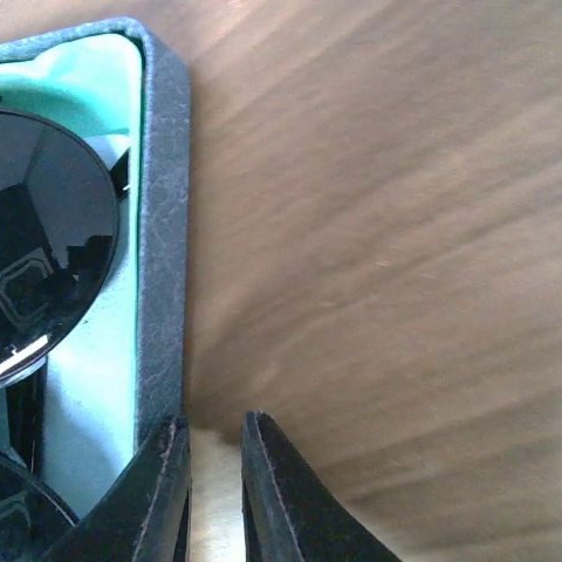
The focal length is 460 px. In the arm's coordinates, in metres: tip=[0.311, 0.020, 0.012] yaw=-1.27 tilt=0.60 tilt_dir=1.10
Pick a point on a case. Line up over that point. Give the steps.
Case: pixel (103, 76)
Going straight down, the gripper lands at: (225, 432)
Offset right in the image ≈ -0.018 m
Offset up in the image ≈ 0.075 m
Image right, in the arm's axes = (cos(yaw), sin(yaw)) = (cos(-1.27), sin(-1.27)) = (0.296, -0.955)
Image up, in the arm's axes = (-sin(yaw), cos(yaw)) = (0.955, 0.296)
Move = offset right * image right + offset up * image up = -0.018 * (0.296, -0.955) + 0.075 * (0.955, 0.296) = (0.066, 0.039) m
New position = tip + move = (0.311, 0.020) + (0.066, 0.039) = (0.377, 0.059) m
Distance to move = sqrt(0.066^2 + 0.039^2) = 0.077 m
Lined up before moving (within 0.02 m)? 0.077 >= 0.02, so no
